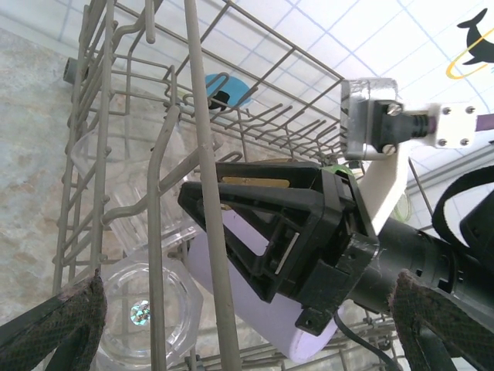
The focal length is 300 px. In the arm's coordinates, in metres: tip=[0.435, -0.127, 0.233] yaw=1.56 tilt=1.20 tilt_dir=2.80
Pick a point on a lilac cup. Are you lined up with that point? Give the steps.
Lilac cup: pixel (255, 309)
Where the gripper would land if lowered straight down: (69, 353)
Gap right in the picture ≈ 0.091 m
Gap up in the picture ≈ 0.025 m
Picture right, in the arm's axes = (cos(yaw), sin(yaw)) = (cos(1.56), sin(1.56)) = (0.011, 1.000)
Picture up, in the arm's axes = (-sin(yaw), cos(yaw)) = (-1.000, 0.011)
Move = gap right × picture right + gap up × picture up = 0.091 × (0.011, 1.000) + 0.025 × (-1.000, 0.011) = (-0.024, 0.091) m
New position = tip + move = (0.435, -0.127) + (-0.024, 0.091) = (0.411, -0.036) m
Length of the move = √((-0.024)² + 0.091²) = 0.094 m
Lined up (within 0.02 m)? 0.094 ≥ 0.02, so no
